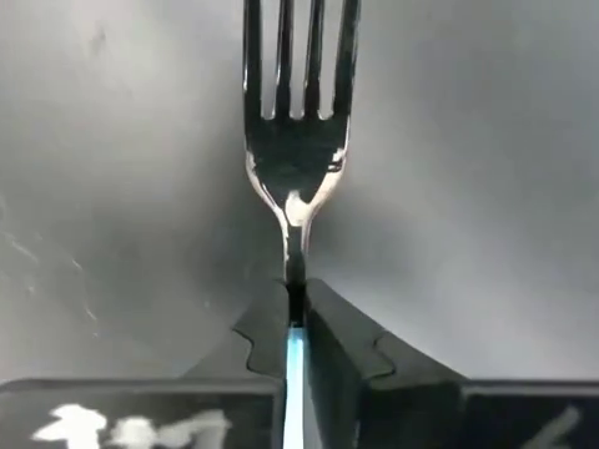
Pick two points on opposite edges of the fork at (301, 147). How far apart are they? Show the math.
Real size ≈ 2.6 cm
Opposite edges: (246, 147), (346, 147)
Size in pixels = 346 - 246 = 100 px
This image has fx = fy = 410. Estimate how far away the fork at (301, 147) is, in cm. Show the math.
Distance from the camera = focal length · real size / size in pixels = 410 · 2.6 / 100 = 10.7 cm
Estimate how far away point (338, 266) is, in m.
0.142
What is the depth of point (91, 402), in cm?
3.4
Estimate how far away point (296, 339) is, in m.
0.095
